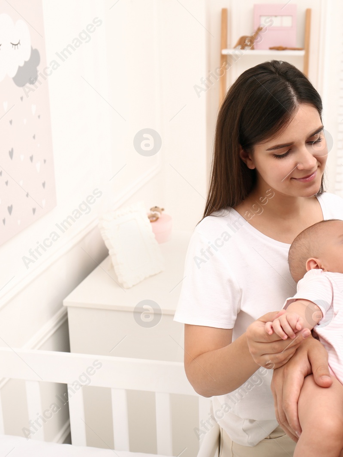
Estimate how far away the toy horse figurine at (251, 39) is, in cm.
343.8
